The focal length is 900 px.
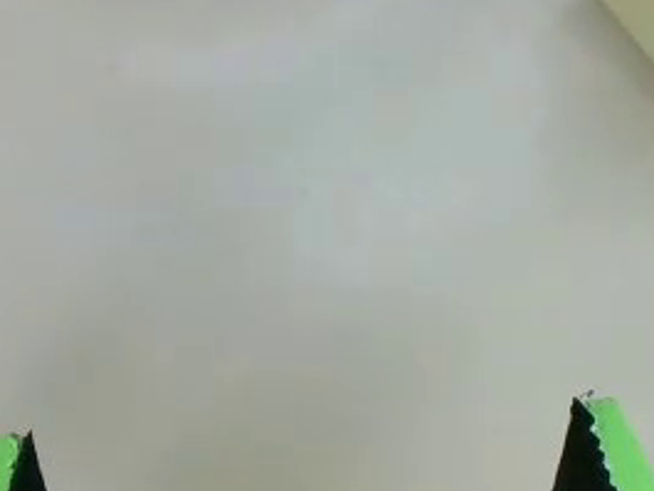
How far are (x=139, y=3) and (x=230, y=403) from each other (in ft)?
0.53

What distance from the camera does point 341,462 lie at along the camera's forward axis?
35.6cm

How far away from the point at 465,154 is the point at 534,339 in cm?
8.2

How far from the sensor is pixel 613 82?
1.189ft

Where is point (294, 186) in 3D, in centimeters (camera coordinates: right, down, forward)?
(-1.2, -2.3, 34.6)

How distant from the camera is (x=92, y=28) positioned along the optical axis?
13.07 inches

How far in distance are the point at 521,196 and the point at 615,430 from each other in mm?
241

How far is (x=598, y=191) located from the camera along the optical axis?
364 mm

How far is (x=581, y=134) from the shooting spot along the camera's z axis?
1.186 ft

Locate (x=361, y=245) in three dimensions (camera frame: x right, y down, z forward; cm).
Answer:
(1.4, 0.0, 35.1)

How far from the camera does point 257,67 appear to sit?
1.121ft

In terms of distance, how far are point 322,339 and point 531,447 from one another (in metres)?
0.10

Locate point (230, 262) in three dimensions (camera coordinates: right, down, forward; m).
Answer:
(-0.037, 0.007, 0.345)

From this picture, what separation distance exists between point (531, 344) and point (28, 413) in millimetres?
206

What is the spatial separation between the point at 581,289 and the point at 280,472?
5.70 inches

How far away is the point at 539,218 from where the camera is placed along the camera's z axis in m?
0.36

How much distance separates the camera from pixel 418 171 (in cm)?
35.3

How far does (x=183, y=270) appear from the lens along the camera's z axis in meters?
0.34
